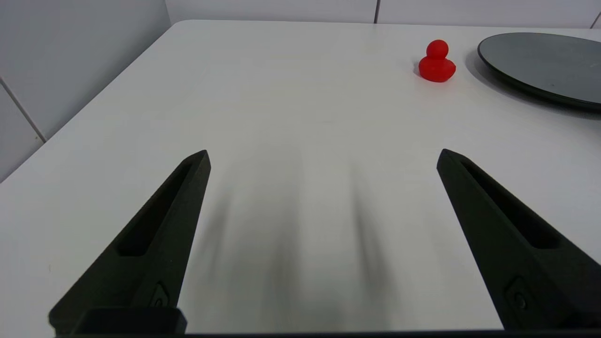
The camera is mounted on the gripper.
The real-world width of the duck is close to 1.6 inches.
